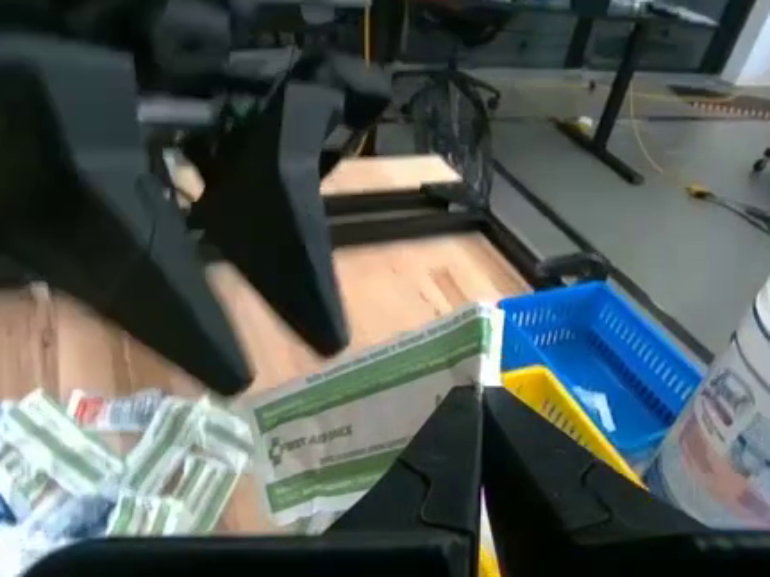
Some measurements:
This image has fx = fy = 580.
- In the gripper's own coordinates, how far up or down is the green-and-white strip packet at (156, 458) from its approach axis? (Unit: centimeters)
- Down 15.4 centimeters
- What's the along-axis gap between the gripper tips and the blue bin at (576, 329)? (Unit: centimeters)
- 37.5 centimeters
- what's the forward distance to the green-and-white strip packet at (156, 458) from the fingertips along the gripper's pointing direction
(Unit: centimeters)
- 20.0 centimeters
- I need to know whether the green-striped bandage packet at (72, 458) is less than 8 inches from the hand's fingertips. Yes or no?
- No
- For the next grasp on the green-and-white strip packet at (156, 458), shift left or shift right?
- Left
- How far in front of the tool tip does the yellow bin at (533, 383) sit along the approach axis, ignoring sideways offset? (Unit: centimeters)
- 25.7 centimeters
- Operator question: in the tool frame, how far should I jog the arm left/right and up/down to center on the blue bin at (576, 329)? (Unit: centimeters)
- Right 11.6 centimeters, down 14.1 centimeters
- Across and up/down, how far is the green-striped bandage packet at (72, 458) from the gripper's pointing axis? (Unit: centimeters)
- Left 22.5 centimeters, down 14.8 centimeters
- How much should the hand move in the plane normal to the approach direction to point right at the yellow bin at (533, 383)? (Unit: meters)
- Right 0.059 meters, down 0.132 meters
